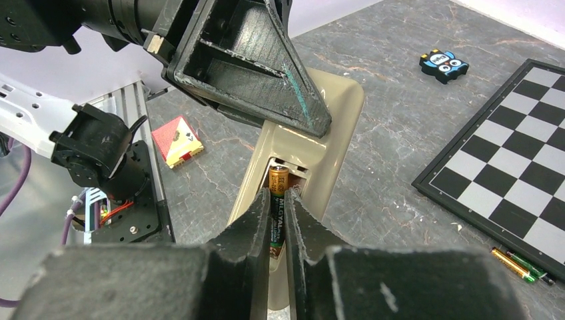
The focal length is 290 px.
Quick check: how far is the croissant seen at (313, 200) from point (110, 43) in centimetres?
The camera can't see the croissant from here.

Depth reading at point (108, 165) in centimetres?
I'd estimate 35.9 centimeters.

